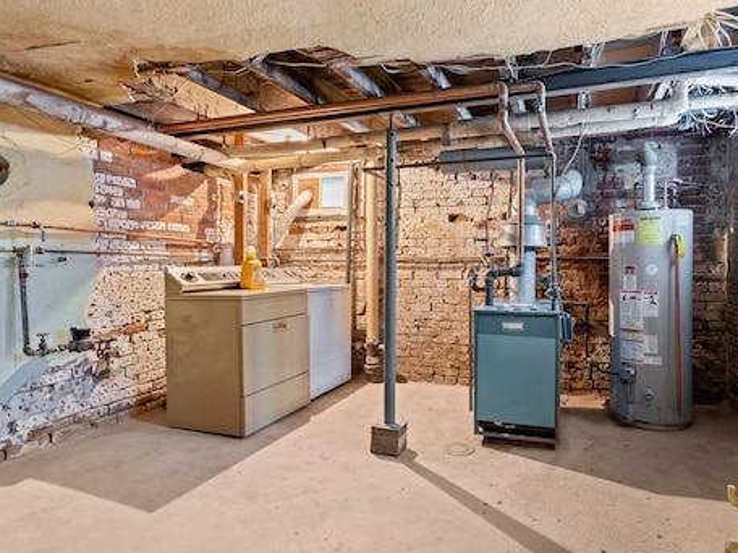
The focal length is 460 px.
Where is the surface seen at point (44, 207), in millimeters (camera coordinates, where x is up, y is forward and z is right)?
(456, 3180, -2077)

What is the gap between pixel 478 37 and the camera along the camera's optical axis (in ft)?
6.65

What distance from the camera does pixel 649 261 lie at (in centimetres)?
315

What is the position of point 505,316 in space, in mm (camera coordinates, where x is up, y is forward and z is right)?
(-256, 2968, 908)

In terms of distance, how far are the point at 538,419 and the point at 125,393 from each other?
3051 millimetres

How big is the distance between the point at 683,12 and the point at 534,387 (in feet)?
7.14

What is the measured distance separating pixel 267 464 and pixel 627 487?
1.99 m

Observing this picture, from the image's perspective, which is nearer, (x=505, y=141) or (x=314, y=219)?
(x=505, y=141)

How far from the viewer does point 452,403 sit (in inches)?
152

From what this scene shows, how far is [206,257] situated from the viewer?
449 cm

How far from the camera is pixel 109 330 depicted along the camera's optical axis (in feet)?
11.9

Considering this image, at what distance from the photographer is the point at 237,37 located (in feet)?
6.98

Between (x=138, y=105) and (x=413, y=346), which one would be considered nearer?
(x=138, y=105)

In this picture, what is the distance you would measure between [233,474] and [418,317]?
229 centimetres

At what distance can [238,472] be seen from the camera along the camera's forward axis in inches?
107

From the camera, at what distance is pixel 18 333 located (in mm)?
3070

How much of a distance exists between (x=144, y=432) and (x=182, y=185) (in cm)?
203

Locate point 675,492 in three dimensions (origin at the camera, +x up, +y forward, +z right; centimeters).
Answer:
(-111, 229, 158)

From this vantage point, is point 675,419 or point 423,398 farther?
point 423,398

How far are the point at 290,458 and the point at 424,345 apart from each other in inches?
76.6

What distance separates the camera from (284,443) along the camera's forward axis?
10.2 ft

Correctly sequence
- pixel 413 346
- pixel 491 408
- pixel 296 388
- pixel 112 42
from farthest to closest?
1. pixel 413 346
2. pixel 296 388
3. pixel 491 408
4. pixel 112 42

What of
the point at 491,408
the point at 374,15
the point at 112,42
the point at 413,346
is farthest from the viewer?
the point at 413,346
